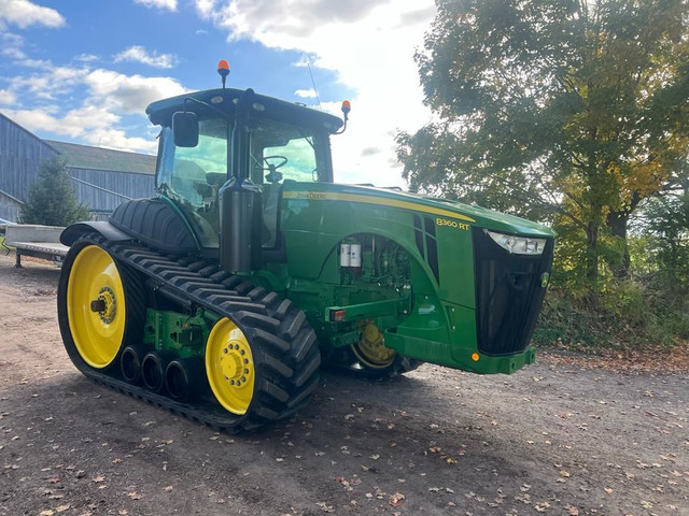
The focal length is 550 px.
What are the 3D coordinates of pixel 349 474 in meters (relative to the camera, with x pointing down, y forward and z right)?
(1.45, 3.66, 0.03)

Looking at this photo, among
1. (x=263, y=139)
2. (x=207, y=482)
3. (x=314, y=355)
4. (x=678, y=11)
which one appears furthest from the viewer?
(x=678, y=11)

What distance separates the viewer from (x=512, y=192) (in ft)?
33.8

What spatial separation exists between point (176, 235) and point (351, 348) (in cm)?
225

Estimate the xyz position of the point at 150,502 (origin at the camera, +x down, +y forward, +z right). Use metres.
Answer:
(1.45, 3.22, -1.15)

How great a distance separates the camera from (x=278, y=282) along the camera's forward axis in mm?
5023

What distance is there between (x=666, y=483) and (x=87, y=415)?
447 cm

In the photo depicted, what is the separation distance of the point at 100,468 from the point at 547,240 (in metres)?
3.60

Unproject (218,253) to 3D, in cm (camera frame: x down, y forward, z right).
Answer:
(-4, 507, -117)

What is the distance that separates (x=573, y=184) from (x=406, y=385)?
20.1 ft

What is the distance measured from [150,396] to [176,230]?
1554mm

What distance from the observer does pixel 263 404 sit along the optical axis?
3.92 metres

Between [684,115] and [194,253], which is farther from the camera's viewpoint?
[684,115]

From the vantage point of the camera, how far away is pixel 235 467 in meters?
3.70

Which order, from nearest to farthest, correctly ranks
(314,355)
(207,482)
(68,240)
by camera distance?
(207,482), (314,355), (68,240)

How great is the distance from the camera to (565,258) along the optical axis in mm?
9742

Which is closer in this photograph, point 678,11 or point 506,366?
point 506,366

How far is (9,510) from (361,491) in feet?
6.67

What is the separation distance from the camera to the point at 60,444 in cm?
397

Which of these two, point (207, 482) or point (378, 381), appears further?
point (378, 381)

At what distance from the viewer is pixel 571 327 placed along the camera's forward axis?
915 centimetres

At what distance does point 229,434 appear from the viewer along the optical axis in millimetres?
4211

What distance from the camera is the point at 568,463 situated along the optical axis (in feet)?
13.1
